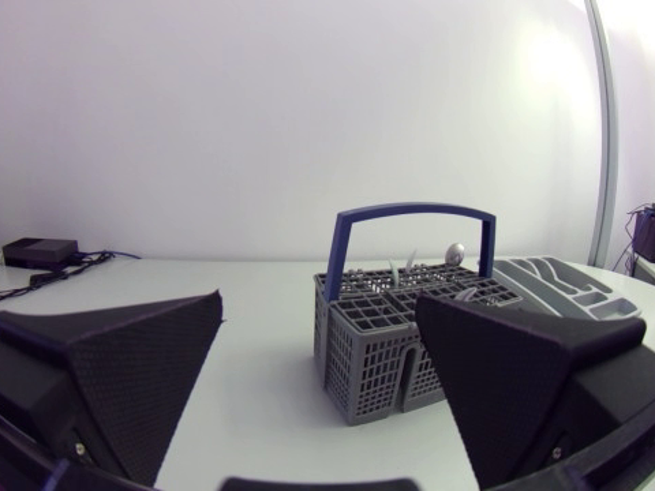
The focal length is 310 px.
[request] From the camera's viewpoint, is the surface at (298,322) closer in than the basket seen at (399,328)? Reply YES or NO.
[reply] NO
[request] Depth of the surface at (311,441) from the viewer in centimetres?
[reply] Looks like 25.9 centimeters.
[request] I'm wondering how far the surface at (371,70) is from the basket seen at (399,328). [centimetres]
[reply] It's about 70.9 centimeters.
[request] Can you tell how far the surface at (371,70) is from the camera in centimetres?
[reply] 71.9 centimeters from the camera.
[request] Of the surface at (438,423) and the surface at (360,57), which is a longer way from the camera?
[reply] Farther: the surface at (360,57)
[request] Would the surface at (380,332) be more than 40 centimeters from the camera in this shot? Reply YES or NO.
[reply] NO
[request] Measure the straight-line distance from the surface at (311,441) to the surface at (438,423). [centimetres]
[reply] Best guess: 13.4 centimeters.
